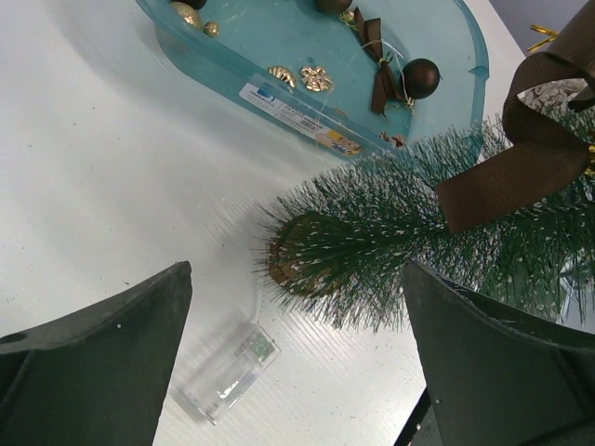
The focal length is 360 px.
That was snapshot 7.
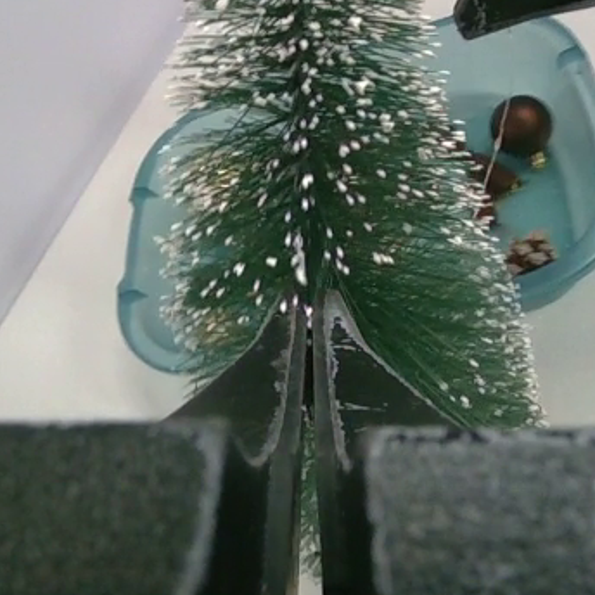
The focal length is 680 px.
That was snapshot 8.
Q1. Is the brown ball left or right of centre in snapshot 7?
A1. Right

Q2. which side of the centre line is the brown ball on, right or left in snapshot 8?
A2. Right

